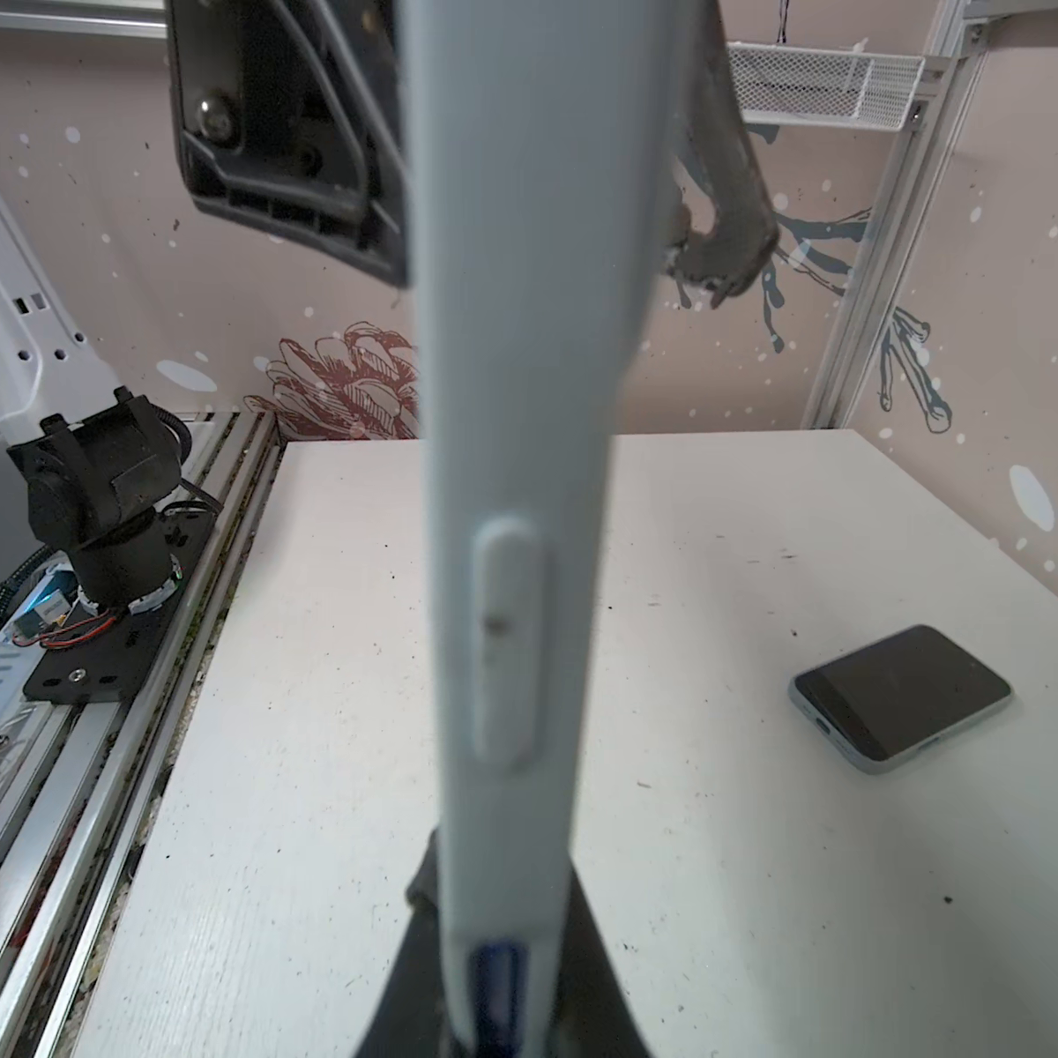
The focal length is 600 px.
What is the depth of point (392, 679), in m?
0.42
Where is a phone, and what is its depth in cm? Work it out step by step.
Position in the image: (912, 689)
Endpoints: (873, 643), (930, 744)
Apparent size = sqrt((930 - 873)^2 + (744 - 643)^2) = 116 px
True size ≈ 7.6 cm
Distance from the camera = focal length * true size / apparent size = 600 * 7.6 / 116 = 39.3 cm
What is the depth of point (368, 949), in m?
0.29
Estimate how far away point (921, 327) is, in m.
0.67
